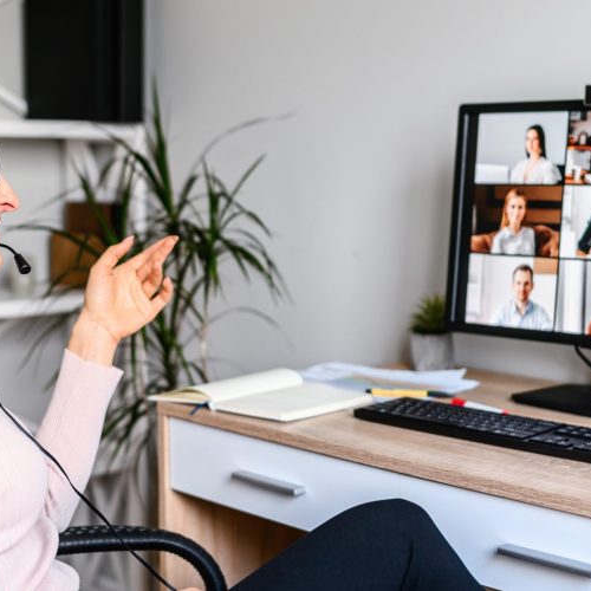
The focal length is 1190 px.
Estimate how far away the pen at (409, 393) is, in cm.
192.7
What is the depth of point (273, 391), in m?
1.87
